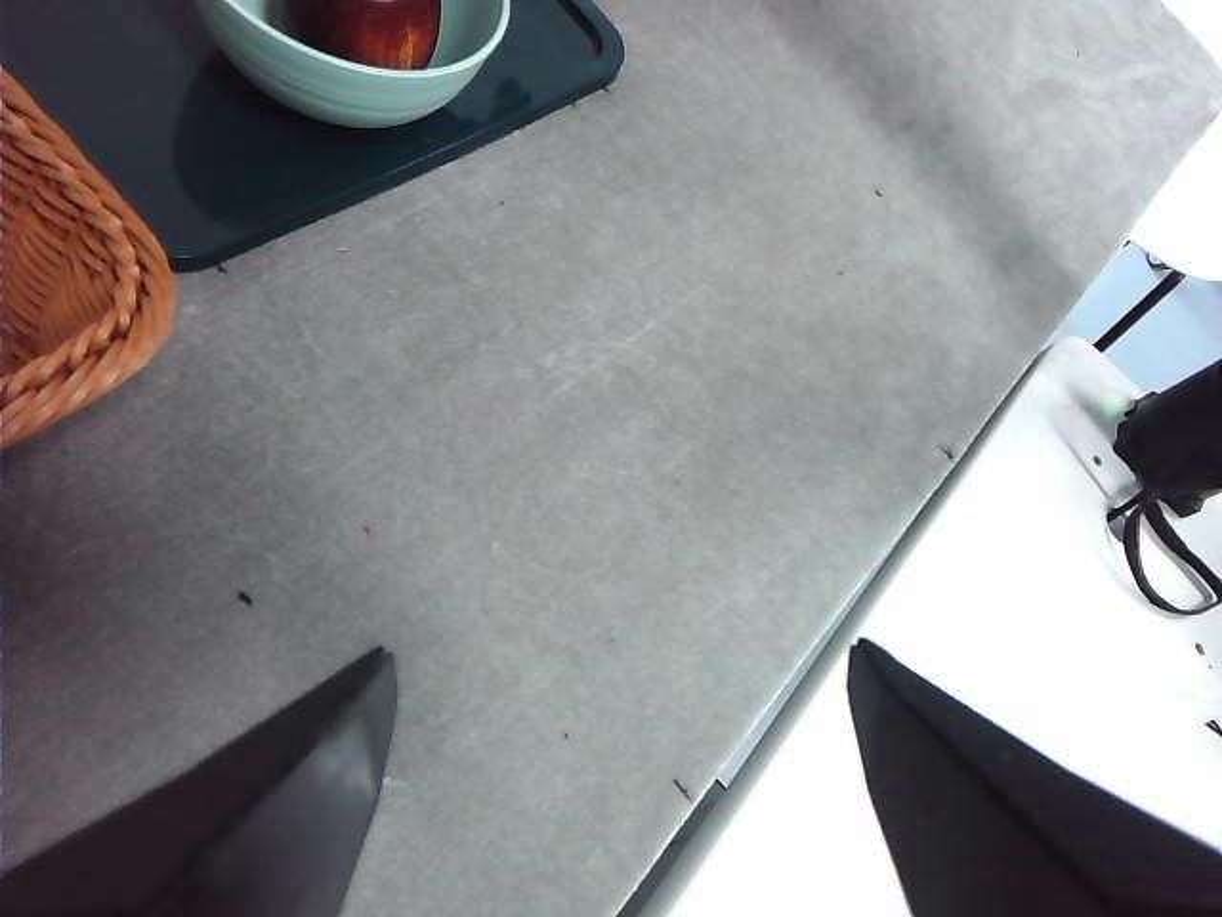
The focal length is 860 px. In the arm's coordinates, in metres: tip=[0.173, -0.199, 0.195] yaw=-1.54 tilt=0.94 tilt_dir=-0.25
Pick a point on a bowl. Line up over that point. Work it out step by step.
Bowl: pixel (337, 90)
Spot straight below the gripper: (429, 830)
Gap right in the picture ≈ -0.069 m
Gap up in the picture ≈ 0.236 m
Picture right, in the arm's axes = (cos(yaw), sin(yaw)) = (cos(-1.54), sin(-1.54)) = (0.031, -1.000)
Picture up, in the arm's axes = (-sin(yaw), cos(yaw)) = (1.000, 0.031)
Move = gap right * picture right + gap up * picture up = -0.069 * (0.031, -1.000) + 0.236 * (1.000, 0.031) = (0.234, 0.076) m
Target = tip + move = (0.173, -0.199) + (0.234, 0.076) = (0.407, -0.123) m
Distance to move = sqrt(0.234^2 + 0.076^2) = 0.246 m
Lined up to begin with (within 0.02 m)? 0.246 >= 0.02, so no
